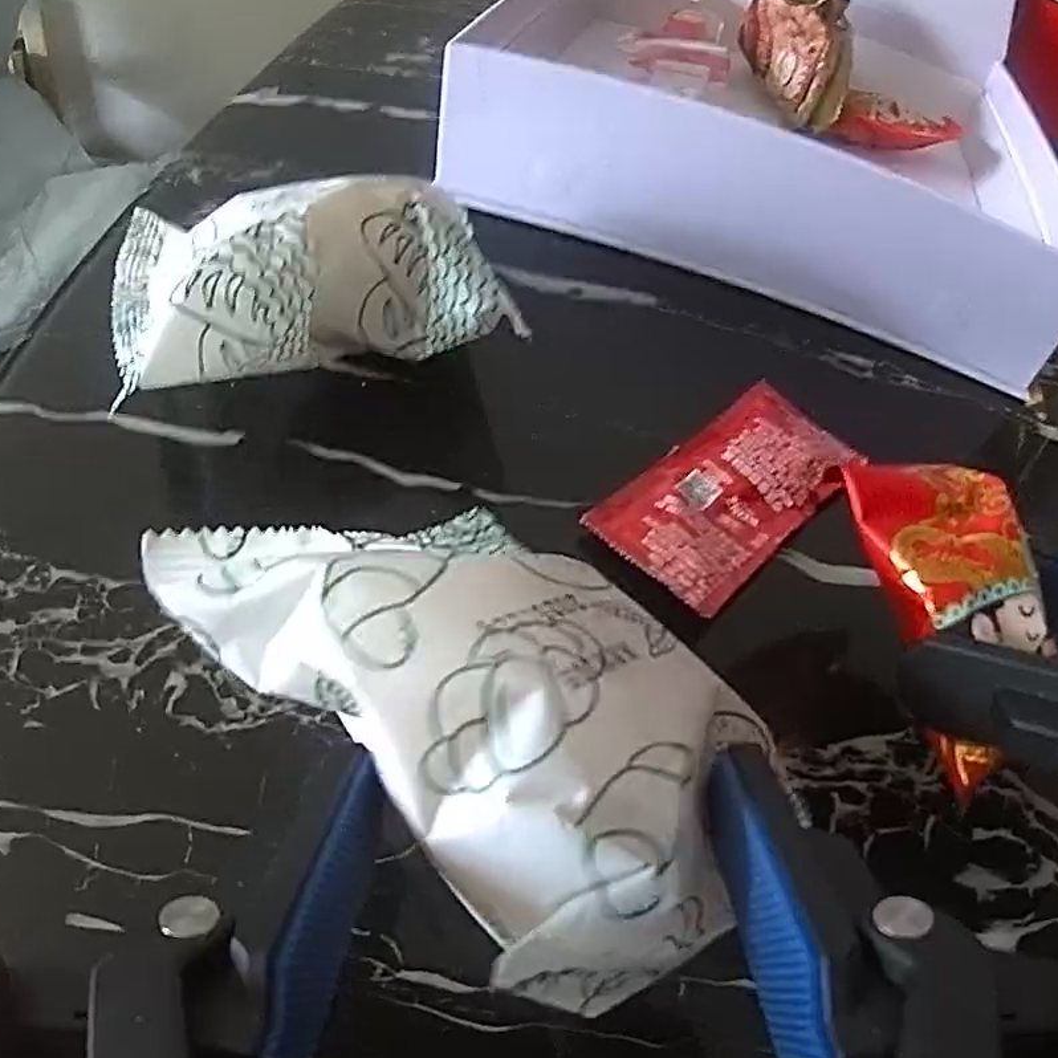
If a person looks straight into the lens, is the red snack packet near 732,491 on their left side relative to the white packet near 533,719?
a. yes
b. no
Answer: a
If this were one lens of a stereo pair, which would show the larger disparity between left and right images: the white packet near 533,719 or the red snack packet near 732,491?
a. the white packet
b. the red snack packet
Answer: a
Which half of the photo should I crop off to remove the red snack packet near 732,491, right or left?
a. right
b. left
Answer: a
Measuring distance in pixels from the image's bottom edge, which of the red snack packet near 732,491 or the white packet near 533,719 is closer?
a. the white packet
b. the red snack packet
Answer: a
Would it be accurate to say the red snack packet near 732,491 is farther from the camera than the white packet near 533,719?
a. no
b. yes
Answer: b
